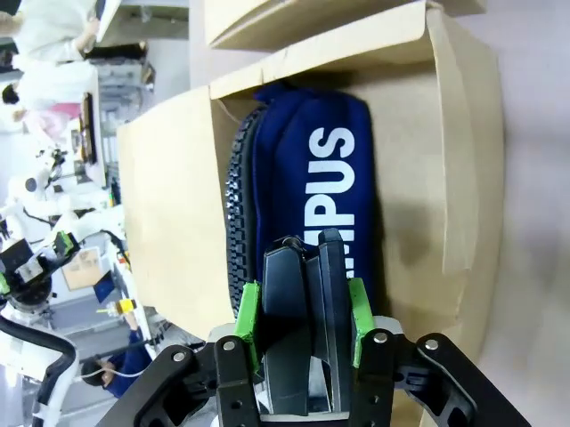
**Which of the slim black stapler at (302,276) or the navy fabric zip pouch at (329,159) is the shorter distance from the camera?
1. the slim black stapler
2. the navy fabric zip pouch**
1

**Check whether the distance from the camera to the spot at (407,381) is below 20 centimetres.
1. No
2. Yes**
2

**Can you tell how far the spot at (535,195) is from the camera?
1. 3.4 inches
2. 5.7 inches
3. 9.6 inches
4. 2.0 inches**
2

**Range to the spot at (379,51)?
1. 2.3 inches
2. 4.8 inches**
2

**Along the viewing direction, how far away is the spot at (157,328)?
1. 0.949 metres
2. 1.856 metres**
2

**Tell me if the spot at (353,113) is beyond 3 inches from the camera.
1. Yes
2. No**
1

